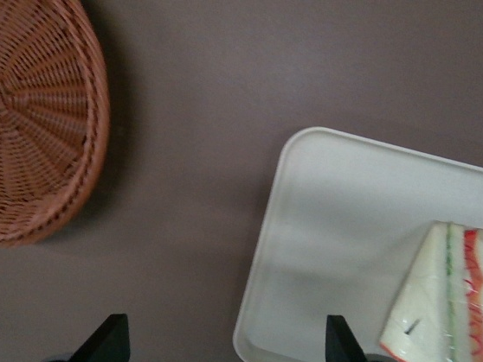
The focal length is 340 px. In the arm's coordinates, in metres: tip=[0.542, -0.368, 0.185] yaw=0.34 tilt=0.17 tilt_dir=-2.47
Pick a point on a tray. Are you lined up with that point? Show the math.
Tray: at (355, 202)
Where the gripper would land: (269, 225)
Offset right in the picture: about 0.082 m
Offset up in the picture: about 0.024 m
Picture right, in the arm's axes = (cos(yaw), sin(yaw)) = (cos(0.34), sin(0.34)) = (0.943, 0.333)
Picture up, in the arm's axes = (-sin(yaw), cos(yaw)) = (-0.333, 0.943)
Move = offset right * picture right + offset up * picture up = 0.082 * (0.943, 0.333) + 0.024 * (-0.333, 0.943) = (0.069, 0.050) m
Goal = tip + move = (0.542, -0.368) + (0.069, 0.050) = (0.611, -0.318) m
Distance to move = sqrt(0.069^2 + 0.050^2) = 0.085 m
Lined up (within 0.02 m)? 0.085 >= 0.02, so no
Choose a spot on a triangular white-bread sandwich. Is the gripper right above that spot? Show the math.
Triangular white-bread sandwich: at (440, 330)
Where the gripper would land: (269, 225)
Offset right in the picture: about 0.141 m
Offset up in the picture: about -0.064 m
Picture right, in the arm's axes = (cos(yaw), sin(yaw)) = (cos(0.34), sin(0.34)) = (0.943, 0.333)
Picture up, in the arm's axes = (-sin(yaw), cos(yaw)) = (-0.333, 0.943)
Move = offset right * picture right + offset up * picture up = 0.141 * (0.943, 0.333) + (-0.064) * (-0.333, 0.943) = (0.154, -0.013) m
Goal = tip + move = (0.542, -0.368) + (0.154, -0.013) = (0.696, -0.381) m
Distance to move = sqrt(0.154^2 + (-0.013)^2) = 0.155 m
Lined up (within 0.02 m)? 0.155 >= 0.02, so no
